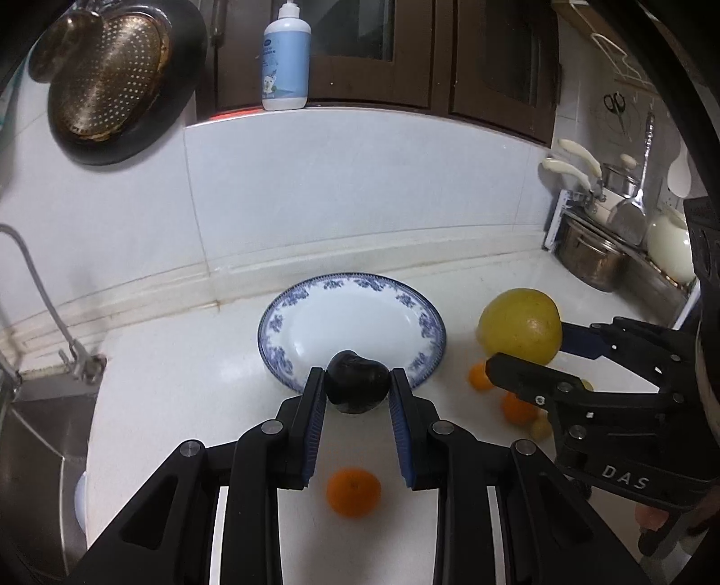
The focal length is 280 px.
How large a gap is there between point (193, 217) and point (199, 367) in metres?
0.186

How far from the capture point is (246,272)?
35.6 cm

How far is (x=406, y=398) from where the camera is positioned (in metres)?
0.096

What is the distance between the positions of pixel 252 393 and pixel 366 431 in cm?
11.9

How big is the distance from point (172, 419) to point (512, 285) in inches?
20.94

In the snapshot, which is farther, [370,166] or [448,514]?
[370,166]

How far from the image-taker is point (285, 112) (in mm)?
260

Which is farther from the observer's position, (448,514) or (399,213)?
(399,213)

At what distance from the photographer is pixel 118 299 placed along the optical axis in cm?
29.5

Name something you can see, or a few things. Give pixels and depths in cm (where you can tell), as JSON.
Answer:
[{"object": "small dark fruit", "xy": [358, 383], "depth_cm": 10.8}, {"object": "blue-and-white plate", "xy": [288, 333], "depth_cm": 31.5}, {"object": "soap bottle", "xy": [286, 59]}, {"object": "dark pan", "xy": [113, 81]}]

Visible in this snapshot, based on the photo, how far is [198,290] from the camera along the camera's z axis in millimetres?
342

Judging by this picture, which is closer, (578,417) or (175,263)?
(578,417)

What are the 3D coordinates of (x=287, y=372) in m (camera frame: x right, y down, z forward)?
(-0.069, 0.067, 0.265)

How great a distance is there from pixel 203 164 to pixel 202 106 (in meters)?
0.104

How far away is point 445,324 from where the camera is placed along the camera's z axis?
347mm

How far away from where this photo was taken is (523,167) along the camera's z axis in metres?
0.425

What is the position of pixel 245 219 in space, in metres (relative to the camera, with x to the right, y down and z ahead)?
(-0.145, -0.112, 0.325)

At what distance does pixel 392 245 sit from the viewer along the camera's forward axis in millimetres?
420
